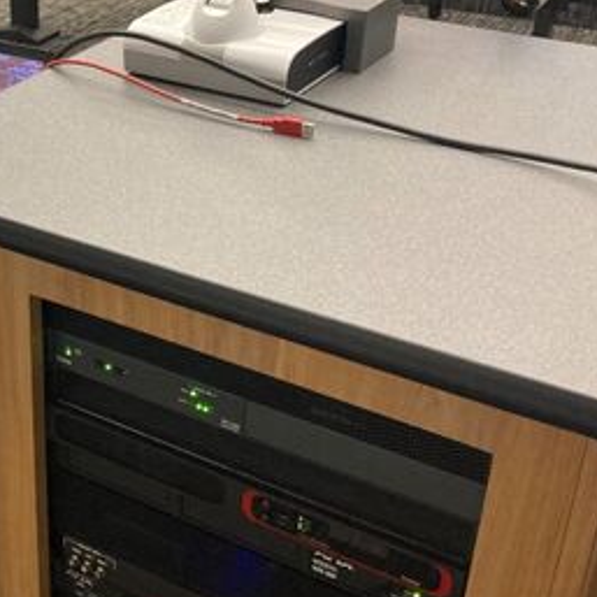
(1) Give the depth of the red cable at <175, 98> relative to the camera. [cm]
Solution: It's roughly 168.2 centimetres from the lens.
